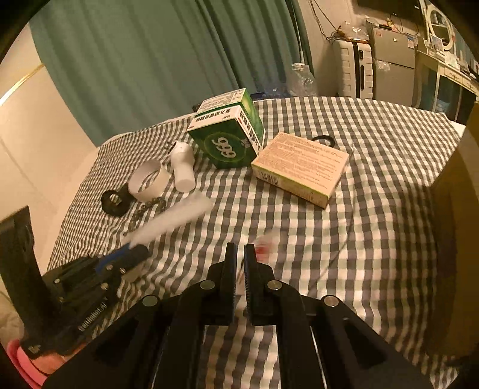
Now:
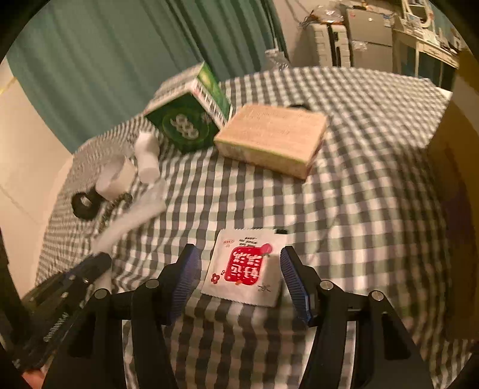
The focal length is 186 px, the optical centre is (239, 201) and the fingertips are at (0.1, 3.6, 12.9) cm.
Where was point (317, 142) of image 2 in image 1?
[338, 177]
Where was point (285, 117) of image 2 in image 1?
[314, 151]
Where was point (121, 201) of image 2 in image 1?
[155, 205]
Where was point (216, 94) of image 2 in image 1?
[254, 121]
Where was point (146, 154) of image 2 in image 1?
[183, 164]
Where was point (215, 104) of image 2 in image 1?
[253, 130]
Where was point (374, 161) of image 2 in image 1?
[384, 197]
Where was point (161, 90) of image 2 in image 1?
[204, 109]
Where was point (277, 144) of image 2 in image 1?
[305, 177]
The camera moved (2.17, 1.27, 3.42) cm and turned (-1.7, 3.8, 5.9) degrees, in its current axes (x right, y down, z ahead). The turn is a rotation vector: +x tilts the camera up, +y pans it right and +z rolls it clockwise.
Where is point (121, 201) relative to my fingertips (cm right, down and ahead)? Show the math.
Match in image 1: (155, 205)
Lens distortion: too large to triangulate
Depth: about 24.7 cm
Right of the camera: about -18.3 cm
Down from the camera: about 0.1 cm
From the fingertips = (right, down, depth) - fingertips = (-18.3, 0.1, 24.7) - (0.1, 3.6, 12.9) = (-18.4, -3.5, 11.8) cm
Would closing now pinch that exact spot? no
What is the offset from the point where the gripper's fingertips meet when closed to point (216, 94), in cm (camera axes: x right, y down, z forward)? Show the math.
Match in image 1: (254, 121)
Lens distortion: too large to triangulate
Depth: about 20.5 cm
Right of the camera: about -2.9 cm
Down from the camera: about -13.5 cm
From the fingertips = (right, down, depth) - fingertips = (-2.9, -13.5, 20.5) - (0.1, 3.6, 12.9) = (-3.0, -17.1, 7.6) cm
Would closing now pinch that exact spot? no
